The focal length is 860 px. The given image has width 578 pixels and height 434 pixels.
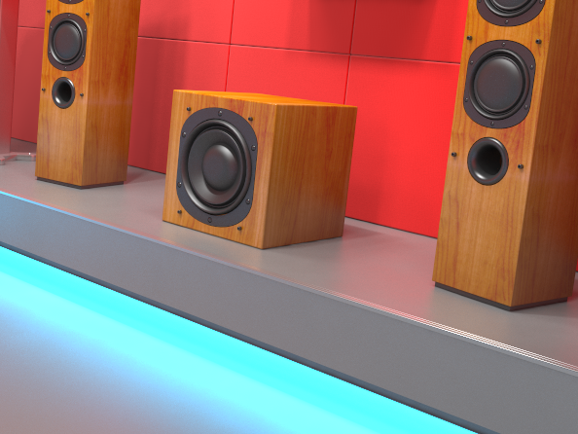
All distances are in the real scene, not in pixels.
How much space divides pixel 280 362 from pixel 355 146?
2.75ft

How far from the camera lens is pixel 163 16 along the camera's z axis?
10.3 feet

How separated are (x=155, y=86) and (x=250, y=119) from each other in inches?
46.9

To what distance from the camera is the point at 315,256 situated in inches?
83.9

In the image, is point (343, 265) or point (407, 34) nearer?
point (343, 265)

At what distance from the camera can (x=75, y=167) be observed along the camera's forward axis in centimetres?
268

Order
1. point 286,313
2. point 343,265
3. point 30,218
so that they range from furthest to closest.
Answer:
1. point 30,218
2. point 343,265
3. point 286,313

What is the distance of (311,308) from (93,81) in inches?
47.8

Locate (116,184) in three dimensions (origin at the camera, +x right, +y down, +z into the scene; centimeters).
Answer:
(-58, -11, 284)

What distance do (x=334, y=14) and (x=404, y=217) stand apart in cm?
67

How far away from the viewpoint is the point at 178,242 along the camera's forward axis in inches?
82.9

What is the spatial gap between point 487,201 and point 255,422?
661 mm

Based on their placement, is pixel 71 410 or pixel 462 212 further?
pixel 462 212

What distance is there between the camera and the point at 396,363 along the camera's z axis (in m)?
1.71

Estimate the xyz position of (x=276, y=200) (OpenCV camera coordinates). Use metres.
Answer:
(-0.03, -0.04, 2.14)

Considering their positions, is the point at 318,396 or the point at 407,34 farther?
the point at 407,34

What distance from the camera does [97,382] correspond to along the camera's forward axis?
6.01ft

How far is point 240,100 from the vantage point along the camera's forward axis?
2.14m

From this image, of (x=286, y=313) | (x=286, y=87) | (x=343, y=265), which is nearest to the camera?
(x=286, y=313)

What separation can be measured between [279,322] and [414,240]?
0.71 meters

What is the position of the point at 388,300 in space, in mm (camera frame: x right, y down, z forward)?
(203, 170, 1808)

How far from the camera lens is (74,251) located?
2311mm

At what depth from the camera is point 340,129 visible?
7.53 feet
